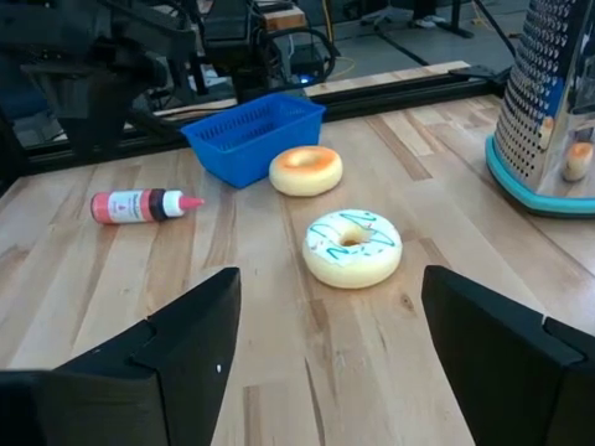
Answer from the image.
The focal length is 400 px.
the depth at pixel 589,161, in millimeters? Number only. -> 327
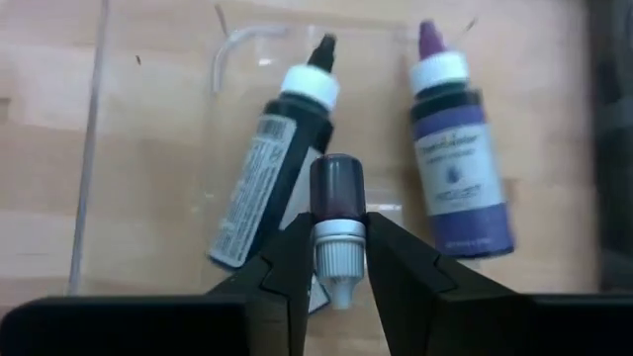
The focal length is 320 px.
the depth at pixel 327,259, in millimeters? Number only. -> 94
